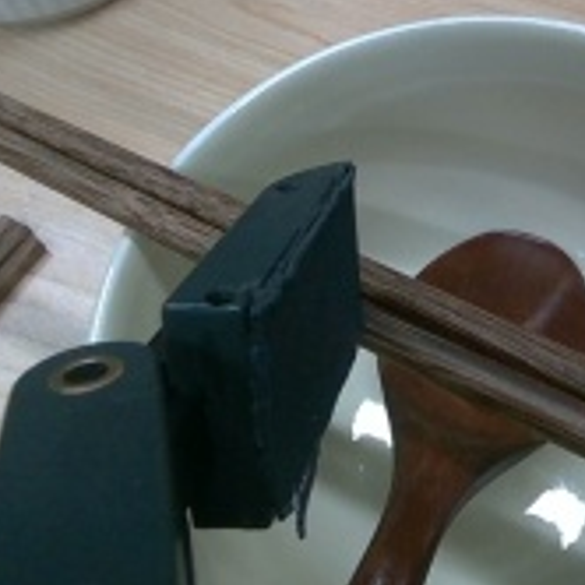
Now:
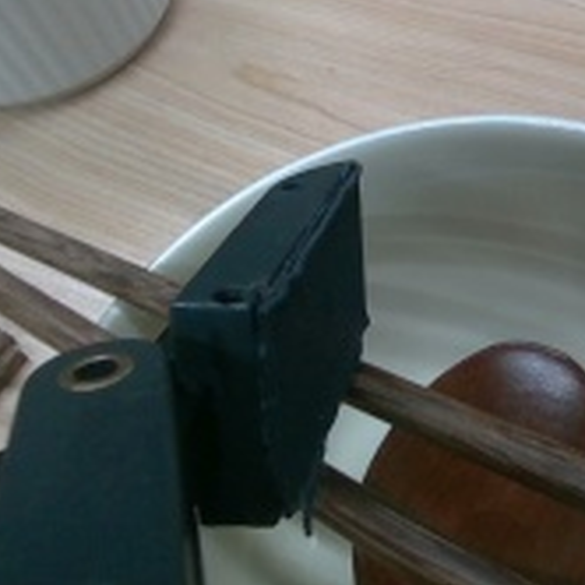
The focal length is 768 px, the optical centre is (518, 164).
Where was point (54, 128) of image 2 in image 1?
[58, 46]
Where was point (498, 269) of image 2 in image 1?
[495, 161]
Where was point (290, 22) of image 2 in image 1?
out of view
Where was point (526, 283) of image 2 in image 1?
[518, 176]
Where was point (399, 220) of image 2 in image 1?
[414, 109]
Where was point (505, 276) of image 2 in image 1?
[500, 168]
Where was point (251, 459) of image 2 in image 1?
on the gripper
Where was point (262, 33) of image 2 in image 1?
out of view
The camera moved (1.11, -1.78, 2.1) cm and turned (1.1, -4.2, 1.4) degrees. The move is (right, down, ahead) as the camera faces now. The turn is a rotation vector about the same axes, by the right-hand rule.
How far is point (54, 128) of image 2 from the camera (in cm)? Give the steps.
In image 1: (58, 46)
Lens distortion: small
With the camera's turn undone = (58, 46) rotated by (-1.1, 4.2, -1.4) degrees = (130, 76)
Parallax in x = 130 - 54 = 76 px
Pixels from centre = 130 - 518 = -388 px
Depth = (focal length * move right - pixels from centre * move ahead) / parallax = (768 * 1.11 - (-388) * 2.1) / 76 = (852.48 - (-814.8)) / 76 = 1667.28 / 76 = 21.9 cm
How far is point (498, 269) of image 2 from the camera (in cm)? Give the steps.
In image 1: (495, 161)
Lens distortion: small
With the camera's turn undone = (495, 161) rotated by (-1.1, 4.2, -1.4) degrees = (551, 176)
Parallax in y = 176 - 269 = -93 px
Pixels from centre = 176 - 164 = 12 px
Depth = (focal length * move down - pixels from centre * move ahead) / parallax = (768 * (-1.78) - 12 * 2.1) / (-93) = (-1367.04 - 25.2) / (-93) = -1392.24 / (-93) = 15.0 cm
